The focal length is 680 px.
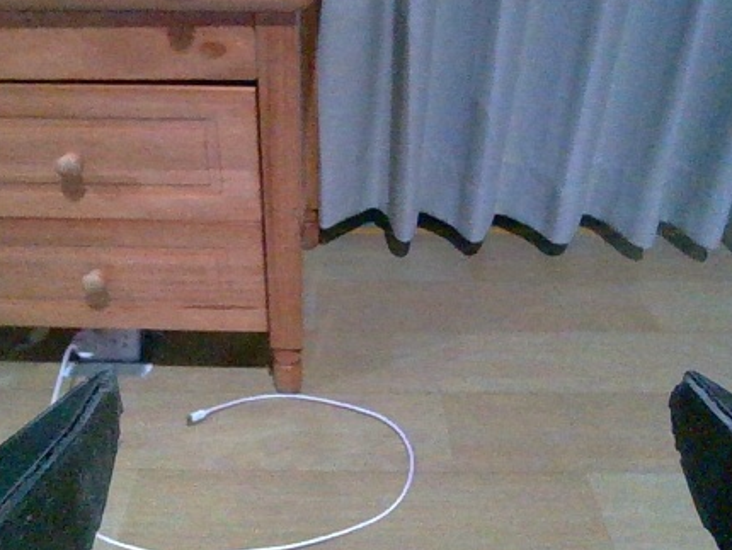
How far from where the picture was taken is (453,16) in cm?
94.9

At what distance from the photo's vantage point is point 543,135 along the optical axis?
105.8 cm

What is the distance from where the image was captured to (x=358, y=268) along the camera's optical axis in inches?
44.60

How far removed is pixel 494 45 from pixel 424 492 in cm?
61.1

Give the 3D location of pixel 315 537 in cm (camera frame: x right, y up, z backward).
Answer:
(-5.2, -27.0, -70.6)

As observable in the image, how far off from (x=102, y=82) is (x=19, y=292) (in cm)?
27.8

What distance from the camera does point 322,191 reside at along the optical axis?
3.745 feet

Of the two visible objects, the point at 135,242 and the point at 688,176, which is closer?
the point at 135,242

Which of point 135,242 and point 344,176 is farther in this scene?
point 344,176

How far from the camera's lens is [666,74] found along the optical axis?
966 mm

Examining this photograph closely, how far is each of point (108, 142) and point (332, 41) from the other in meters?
0.46

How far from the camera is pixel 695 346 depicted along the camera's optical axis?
3.234 feet

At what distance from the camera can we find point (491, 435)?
2.770ft

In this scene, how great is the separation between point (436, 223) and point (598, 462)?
0.54 metres

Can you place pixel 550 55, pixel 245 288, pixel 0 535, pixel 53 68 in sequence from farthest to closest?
pixel 550 55, pixel 245 288, pixel 53 68, pixel 0 535

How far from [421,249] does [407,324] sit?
208mm

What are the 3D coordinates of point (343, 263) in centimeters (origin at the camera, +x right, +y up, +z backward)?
(-4.0, 2.1, -114.2)

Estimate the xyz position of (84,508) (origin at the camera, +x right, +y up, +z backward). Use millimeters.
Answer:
(-37, -31, -89)

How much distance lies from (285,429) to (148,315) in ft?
0.70

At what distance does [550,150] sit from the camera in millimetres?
1068

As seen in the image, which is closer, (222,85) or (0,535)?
(0,535)

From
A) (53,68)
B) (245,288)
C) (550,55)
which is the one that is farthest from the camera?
(550,55)

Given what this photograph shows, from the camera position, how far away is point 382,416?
855mm
